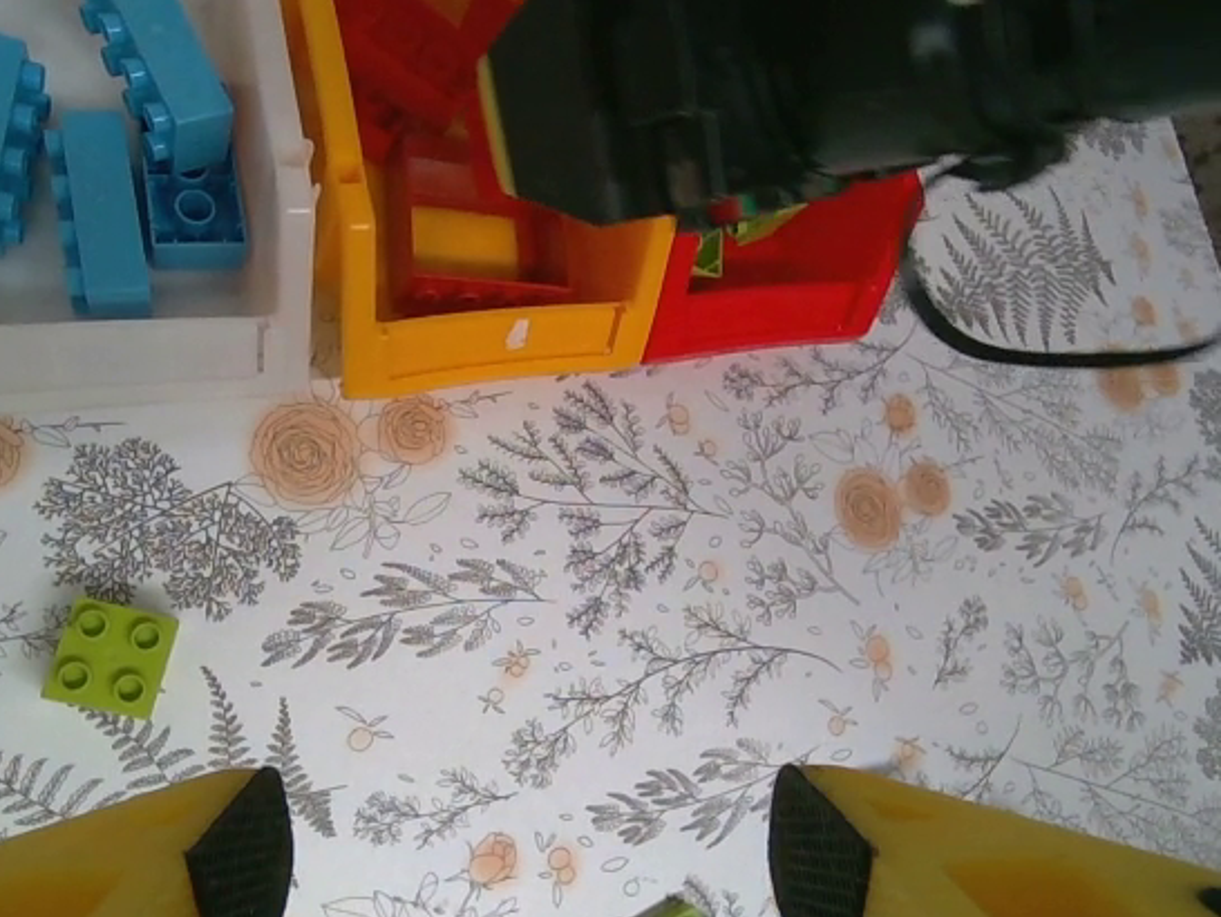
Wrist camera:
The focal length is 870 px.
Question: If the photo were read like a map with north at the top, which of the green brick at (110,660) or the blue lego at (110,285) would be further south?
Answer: the green brick

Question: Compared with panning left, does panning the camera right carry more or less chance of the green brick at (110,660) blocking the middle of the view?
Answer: less

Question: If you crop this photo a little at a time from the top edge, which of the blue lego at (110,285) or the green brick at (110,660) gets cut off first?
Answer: the blue lego

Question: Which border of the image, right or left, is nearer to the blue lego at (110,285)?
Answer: left

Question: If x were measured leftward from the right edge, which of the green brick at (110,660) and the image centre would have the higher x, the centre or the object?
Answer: the object

